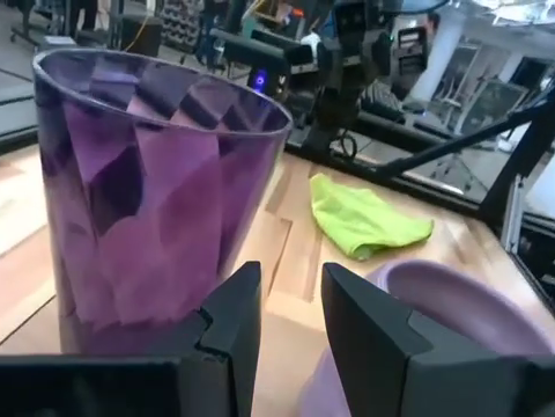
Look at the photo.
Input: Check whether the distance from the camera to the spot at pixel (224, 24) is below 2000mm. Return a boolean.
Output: True
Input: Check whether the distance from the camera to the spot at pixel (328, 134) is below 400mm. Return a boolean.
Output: False
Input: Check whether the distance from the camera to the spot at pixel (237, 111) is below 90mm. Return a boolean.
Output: False
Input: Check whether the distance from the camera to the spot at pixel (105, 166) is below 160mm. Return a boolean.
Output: True
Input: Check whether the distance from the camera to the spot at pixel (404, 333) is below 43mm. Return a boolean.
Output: False
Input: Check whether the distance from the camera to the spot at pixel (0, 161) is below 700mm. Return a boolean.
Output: True
